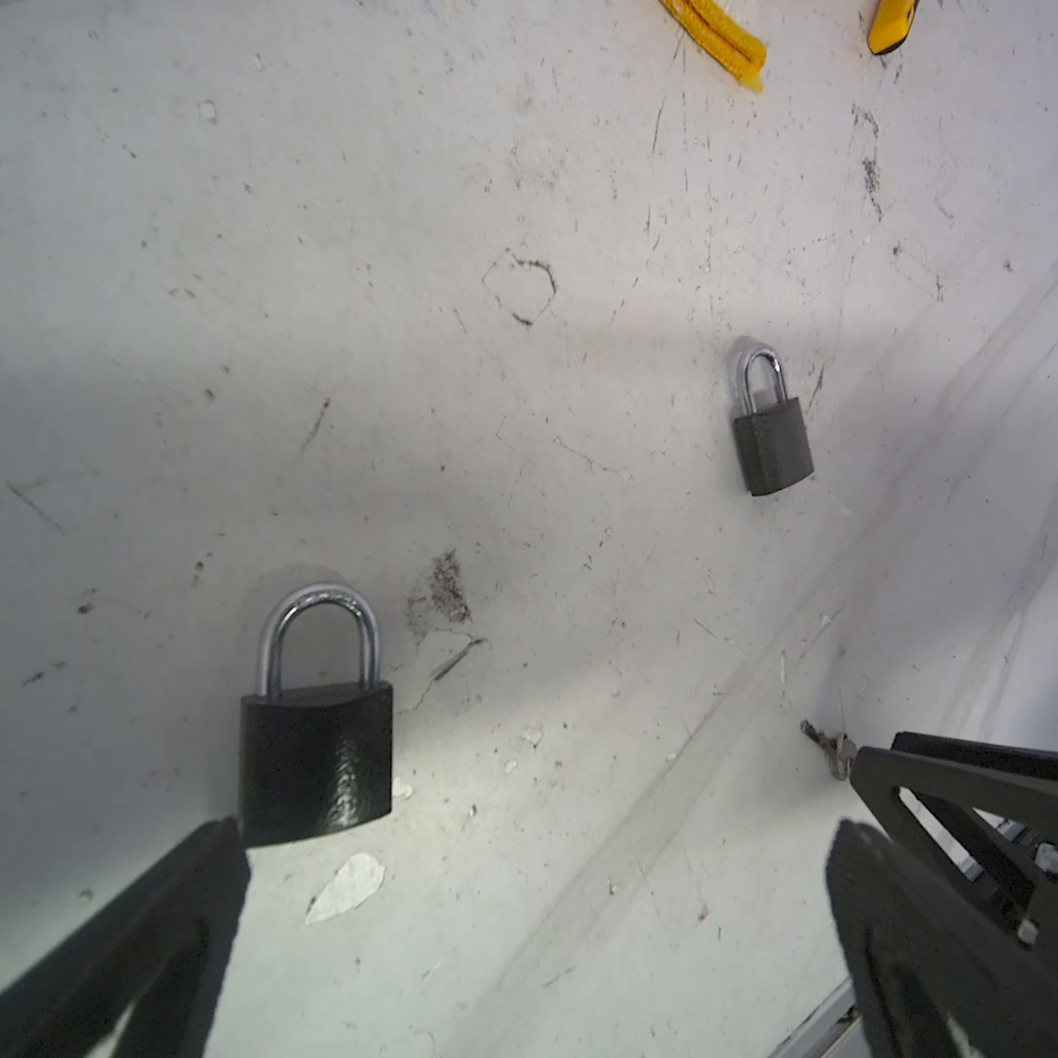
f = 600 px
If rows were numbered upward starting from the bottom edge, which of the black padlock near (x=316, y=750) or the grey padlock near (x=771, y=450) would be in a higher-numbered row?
the grey padlock

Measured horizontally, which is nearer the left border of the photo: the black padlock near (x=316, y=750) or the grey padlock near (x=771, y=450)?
the black padlock

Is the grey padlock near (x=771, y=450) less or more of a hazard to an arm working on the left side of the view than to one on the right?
less

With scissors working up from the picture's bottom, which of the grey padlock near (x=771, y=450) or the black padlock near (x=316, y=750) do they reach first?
the black padlock

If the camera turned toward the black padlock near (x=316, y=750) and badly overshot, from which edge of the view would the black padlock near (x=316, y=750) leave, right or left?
right

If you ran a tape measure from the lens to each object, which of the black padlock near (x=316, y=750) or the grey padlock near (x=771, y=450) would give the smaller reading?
the black padlock

